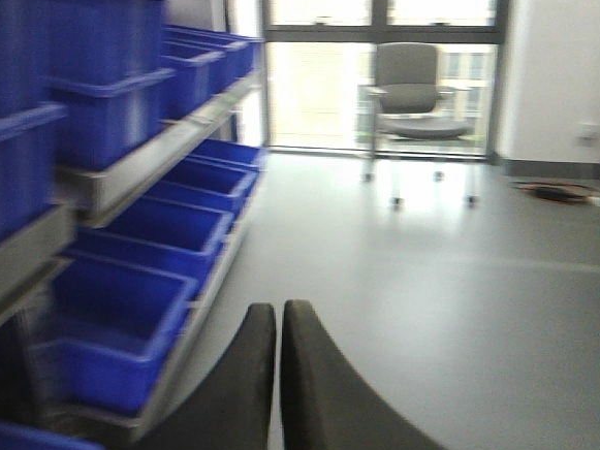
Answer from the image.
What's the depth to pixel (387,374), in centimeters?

158.7 cm

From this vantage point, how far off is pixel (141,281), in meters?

1.323 m

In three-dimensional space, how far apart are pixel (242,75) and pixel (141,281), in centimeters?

109.2 cm

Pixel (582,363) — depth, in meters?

1.653 m

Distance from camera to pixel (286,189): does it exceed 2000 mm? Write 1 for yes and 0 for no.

1

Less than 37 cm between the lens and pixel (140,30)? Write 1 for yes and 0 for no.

0

